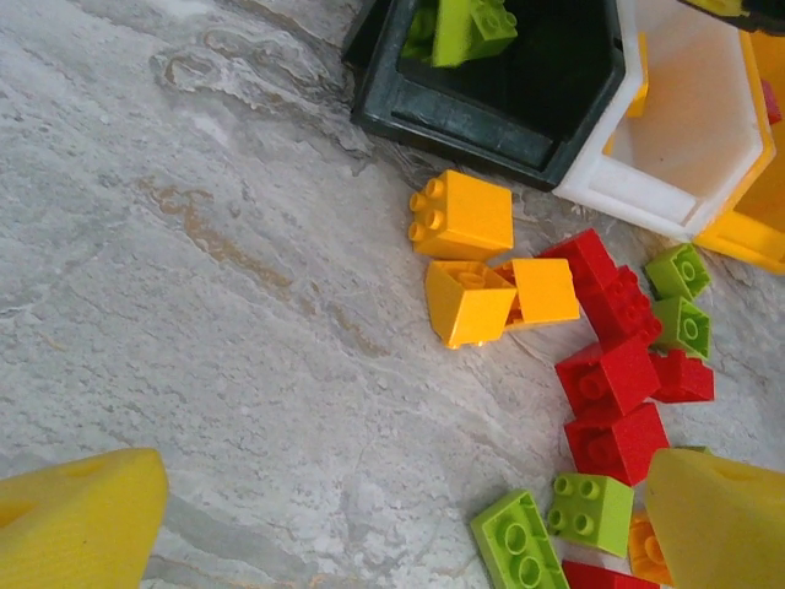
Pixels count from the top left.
Relative to the claw's center line in the wrist camera, how far up or down is the white bin at x=687, y=111? Measure in cm.
Answer: up 4.5
please estimate depth for the white bin at x=687, y=111
Measure in cm.
Answer: 32.2
Operator check: the white bin at x=687, y=111 left or right of TCP?
Answer: right
